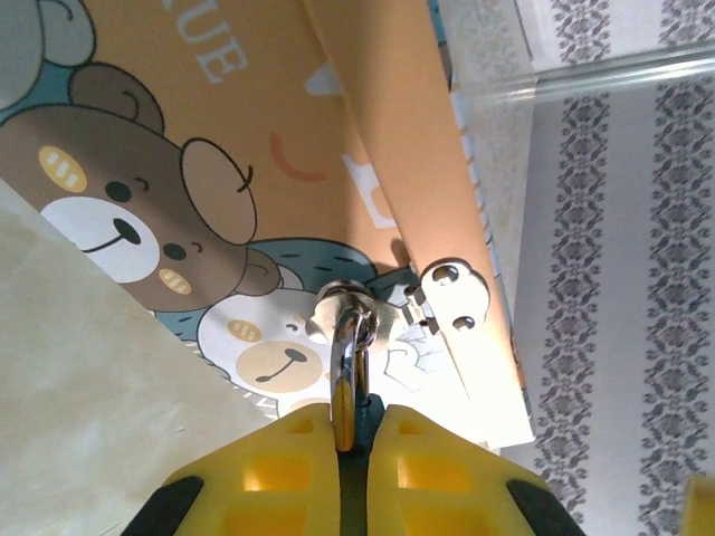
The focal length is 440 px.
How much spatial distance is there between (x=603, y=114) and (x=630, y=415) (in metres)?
0.48

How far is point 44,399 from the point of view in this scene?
12.6 centimetres

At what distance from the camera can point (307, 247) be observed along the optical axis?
0.263 feet

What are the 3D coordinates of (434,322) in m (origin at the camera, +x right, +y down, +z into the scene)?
(0.017, 0.010, 0.091)

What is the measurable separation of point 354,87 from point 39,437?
5.32 inches

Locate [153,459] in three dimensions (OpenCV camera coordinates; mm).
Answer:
(-71, 68, 157)

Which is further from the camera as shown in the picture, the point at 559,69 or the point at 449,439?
the point at 559,69

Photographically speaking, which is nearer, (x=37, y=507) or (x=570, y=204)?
(x=37, y=507)

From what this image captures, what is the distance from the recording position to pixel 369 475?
0.215 ft

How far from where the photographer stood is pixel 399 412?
0.281 ft

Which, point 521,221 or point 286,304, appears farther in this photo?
point 521,221

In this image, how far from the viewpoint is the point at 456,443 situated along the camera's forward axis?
74mm

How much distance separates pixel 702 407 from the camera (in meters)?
0.57

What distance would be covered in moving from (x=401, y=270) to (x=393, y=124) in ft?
0.11

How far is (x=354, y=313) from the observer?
0.08m

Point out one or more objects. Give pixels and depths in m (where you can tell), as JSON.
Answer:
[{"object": "orange-and-teal bear box", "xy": [168, 190]}, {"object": "hasp", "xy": [453, 296], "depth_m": 0.081}, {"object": "padlock", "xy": [350, 362], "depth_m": 0.078}]

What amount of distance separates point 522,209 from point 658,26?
1.054 feet

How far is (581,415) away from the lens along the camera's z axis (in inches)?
24.99
